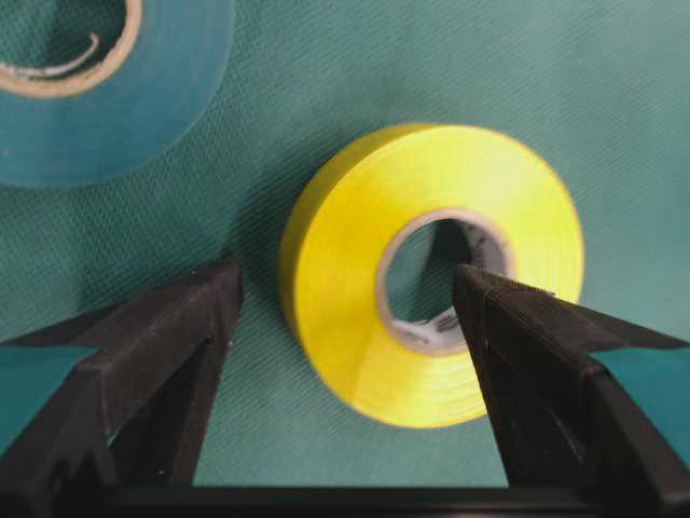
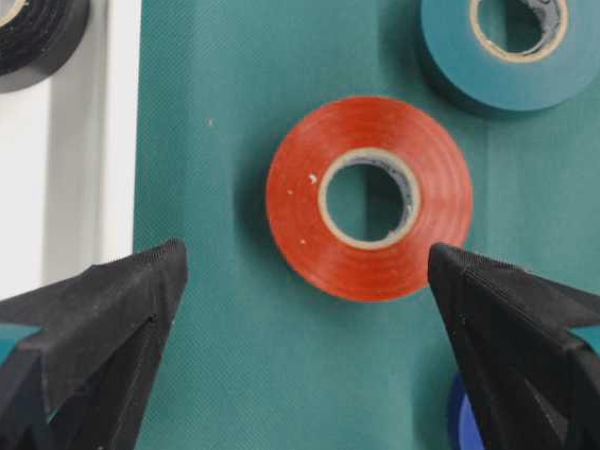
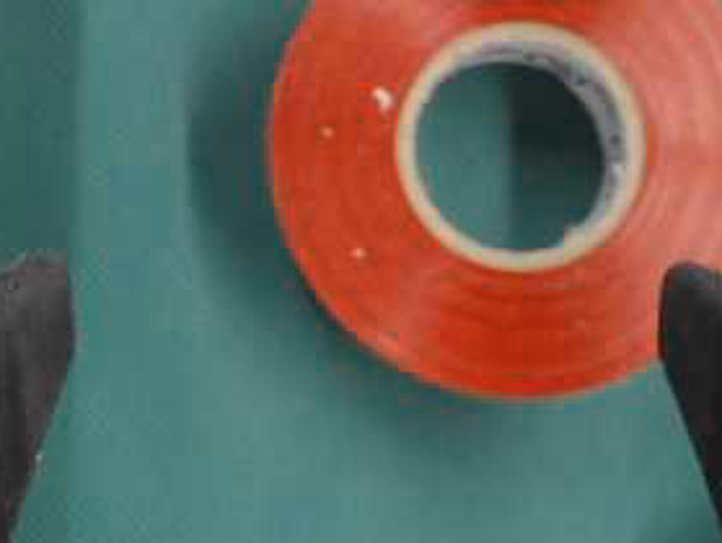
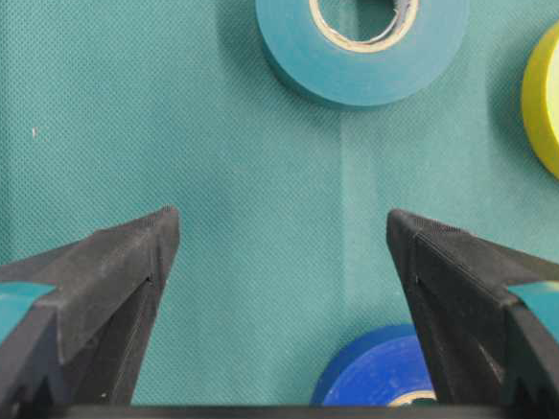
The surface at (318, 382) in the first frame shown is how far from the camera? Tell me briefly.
180 millimeters.
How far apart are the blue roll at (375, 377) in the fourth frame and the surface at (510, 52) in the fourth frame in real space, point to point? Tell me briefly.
Best guess: 129 millimeters.
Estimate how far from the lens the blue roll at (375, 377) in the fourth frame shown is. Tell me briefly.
That's 209 millimeters.
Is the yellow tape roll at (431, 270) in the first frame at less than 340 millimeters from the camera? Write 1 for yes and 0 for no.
1
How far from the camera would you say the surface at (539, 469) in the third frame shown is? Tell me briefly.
Maybe 257 millimeters.
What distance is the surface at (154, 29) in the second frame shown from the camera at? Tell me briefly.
Its depth is about 261 millimeters.
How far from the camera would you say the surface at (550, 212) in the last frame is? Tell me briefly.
I'd say 231 millimeters.
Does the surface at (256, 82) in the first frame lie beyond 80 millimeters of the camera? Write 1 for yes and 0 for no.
1
